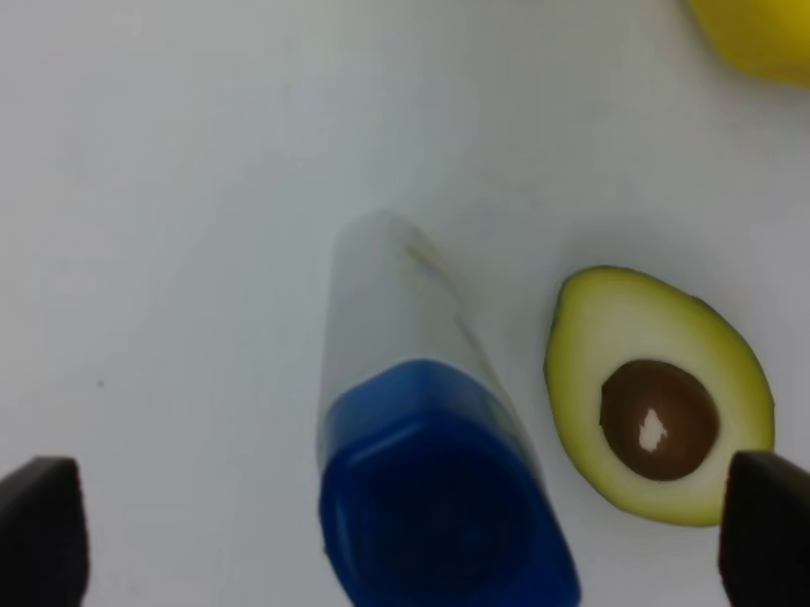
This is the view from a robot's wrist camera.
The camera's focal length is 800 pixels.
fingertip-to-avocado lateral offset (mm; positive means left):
-79
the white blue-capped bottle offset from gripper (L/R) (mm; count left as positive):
-3
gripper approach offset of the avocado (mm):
115
